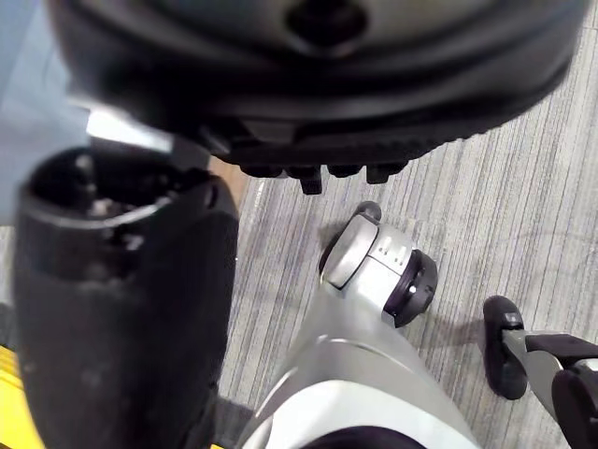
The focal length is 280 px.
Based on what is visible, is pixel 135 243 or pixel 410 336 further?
pixel 410 336

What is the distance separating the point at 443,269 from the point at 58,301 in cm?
65.0

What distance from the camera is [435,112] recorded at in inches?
2.98

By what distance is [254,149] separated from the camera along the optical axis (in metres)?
0.065

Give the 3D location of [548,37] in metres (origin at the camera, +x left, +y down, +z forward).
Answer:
(-0.059, -0.046, 0.066)

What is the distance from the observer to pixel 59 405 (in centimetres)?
6.4

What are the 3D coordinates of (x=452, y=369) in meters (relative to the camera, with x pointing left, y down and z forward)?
(-0.311, 0.293, 0.588)

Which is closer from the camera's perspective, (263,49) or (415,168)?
(263,49)

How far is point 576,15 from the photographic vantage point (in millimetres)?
69

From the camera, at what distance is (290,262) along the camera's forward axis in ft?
2.125

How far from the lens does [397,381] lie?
5.46 inches

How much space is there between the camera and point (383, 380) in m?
0.135

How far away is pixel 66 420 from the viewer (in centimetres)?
6.4

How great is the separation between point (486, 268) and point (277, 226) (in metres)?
0.458

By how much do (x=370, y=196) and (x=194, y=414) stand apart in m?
0.594

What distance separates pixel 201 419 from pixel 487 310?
615 mm

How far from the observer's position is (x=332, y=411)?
11.7cm

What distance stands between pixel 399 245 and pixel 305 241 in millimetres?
392

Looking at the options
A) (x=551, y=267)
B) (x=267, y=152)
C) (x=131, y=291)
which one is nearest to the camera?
(x=131, y=291)

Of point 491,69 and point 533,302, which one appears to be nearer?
point 491,69

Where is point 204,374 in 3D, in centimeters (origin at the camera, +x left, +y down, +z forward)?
(2.3, 3.4, 6.6)

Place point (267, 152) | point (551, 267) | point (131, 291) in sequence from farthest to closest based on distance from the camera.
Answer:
point (551, 267) > point (267, 152) > point (131, 291)

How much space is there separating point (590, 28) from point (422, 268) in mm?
773
